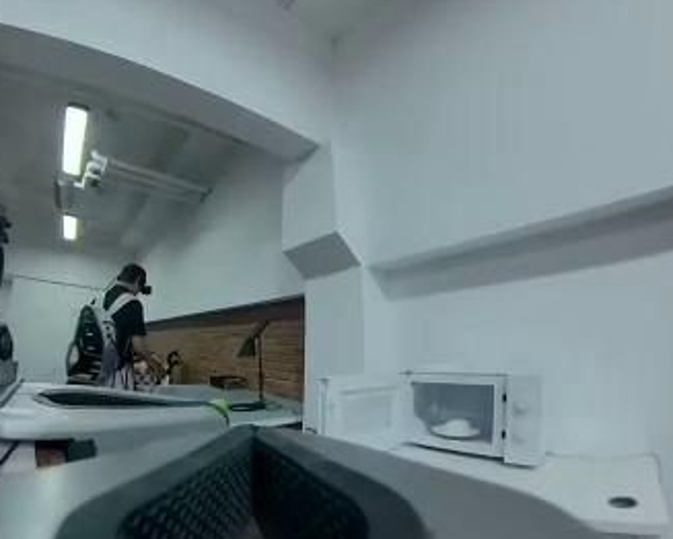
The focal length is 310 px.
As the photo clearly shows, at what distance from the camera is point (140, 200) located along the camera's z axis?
13.169ft

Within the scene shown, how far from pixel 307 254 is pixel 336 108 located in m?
0.951

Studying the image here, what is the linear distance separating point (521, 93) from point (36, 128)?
4248 mm

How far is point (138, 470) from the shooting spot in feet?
0.205

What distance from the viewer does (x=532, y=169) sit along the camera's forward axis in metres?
1.048

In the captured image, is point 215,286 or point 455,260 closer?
point 455,260

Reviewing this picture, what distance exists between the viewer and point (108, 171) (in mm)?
2693

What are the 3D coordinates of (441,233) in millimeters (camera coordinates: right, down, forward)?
(425, -144, 1269)

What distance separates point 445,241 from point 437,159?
1.205 ft

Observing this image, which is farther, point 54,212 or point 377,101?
point 54,212

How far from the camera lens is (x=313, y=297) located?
171.2 cm

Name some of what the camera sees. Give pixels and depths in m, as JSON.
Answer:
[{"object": "microwave", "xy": [474, 414], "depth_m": 0.938}]

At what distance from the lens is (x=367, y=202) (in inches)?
62.13

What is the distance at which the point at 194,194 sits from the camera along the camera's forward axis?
340.0cm

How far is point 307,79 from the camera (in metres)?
1.711

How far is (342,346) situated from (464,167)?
956 mm

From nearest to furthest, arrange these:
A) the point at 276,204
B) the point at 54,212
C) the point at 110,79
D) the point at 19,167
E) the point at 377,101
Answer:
1. the point at 110,79
2. the point at 377,101
3. the point at 276,204
4. the point at 19,167
5. the point at 54,212

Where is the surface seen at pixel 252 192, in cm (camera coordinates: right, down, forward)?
(-71.4, -67.9, 258.6)
